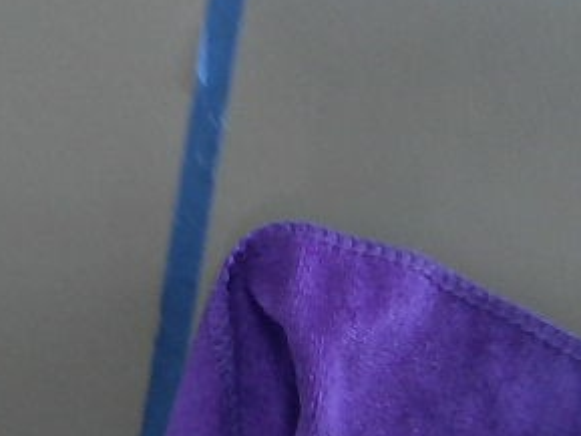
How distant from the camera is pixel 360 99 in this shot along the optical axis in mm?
257

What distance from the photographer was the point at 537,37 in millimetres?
258

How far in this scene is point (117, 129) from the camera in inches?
10.05

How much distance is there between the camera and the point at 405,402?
24.8 cm

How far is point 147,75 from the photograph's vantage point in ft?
0.837

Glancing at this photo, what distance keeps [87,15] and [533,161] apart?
12.8cm

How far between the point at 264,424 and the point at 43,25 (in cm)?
12.5

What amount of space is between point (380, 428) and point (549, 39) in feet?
0.372

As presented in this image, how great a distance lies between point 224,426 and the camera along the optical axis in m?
0.244

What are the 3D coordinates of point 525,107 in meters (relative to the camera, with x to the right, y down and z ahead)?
(0.063, -0.029, 0.258)

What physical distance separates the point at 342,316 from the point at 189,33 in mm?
87

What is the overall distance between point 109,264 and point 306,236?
5.5 centimetres

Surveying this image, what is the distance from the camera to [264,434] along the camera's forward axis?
9.58 inches

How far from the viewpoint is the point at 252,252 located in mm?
252

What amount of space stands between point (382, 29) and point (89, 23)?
8.0 centimetres

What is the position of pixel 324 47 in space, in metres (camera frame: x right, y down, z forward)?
(0.009, -0.046, 0.257)

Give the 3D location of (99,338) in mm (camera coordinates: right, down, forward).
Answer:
(-53, 34, 256)

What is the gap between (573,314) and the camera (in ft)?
0.851
